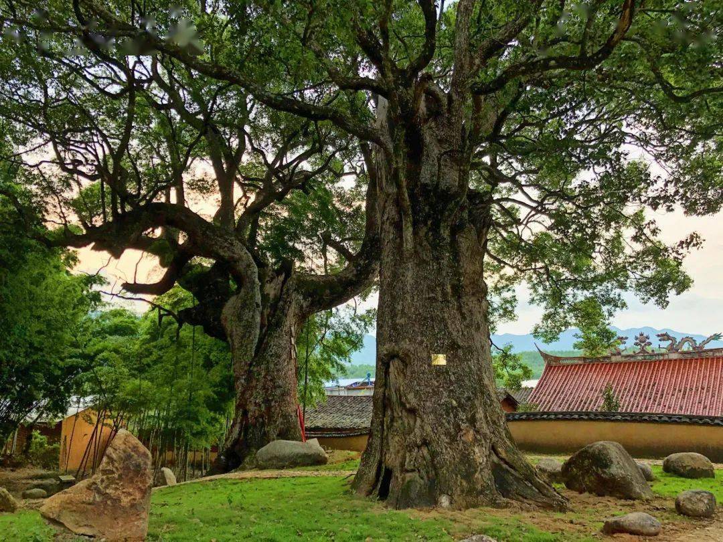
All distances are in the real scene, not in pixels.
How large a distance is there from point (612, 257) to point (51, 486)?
15.0 meters

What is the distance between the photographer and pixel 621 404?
615 inches

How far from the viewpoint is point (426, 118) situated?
792 centimetres

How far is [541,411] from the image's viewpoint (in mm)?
14984

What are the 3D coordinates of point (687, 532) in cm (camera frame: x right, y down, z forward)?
(318, 256, 495)

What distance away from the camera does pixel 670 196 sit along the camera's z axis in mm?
8602

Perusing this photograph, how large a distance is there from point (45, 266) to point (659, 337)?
18.2 meters

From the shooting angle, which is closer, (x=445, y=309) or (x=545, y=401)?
(x=445, y=309)

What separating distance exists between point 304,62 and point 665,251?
7385 millimetres

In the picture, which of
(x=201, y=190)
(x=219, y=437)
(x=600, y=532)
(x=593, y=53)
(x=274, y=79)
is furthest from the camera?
(x=219, y=437)

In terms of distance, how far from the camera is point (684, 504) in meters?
5.56

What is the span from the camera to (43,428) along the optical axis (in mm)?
22734

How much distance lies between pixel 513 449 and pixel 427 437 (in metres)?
1.10

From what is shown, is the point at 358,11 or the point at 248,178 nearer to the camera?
the point at 358,11

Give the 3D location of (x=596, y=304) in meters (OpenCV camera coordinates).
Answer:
(5.49, 0.77, 11.83)

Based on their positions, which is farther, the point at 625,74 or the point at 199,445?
the point at 199,445

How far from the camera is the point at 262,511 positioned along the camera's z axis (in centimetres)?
560

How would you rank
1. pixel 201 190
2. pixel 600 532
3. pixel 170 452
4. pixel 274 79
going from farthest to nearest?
pixel 170 452, pixel 201 190, pixel 274 79, pixel 600 532

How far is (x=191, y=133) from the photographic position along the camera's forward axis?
1211cm

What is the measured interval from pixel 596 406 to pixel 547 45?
40.0 feet

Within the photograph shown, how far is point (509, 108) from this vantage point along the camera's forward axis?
25.2 ft

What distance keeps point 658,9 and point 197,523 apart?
8260 mm

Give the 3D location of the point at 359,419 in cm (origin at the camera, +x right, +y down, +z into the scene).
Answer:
(-7, 583, 1995)
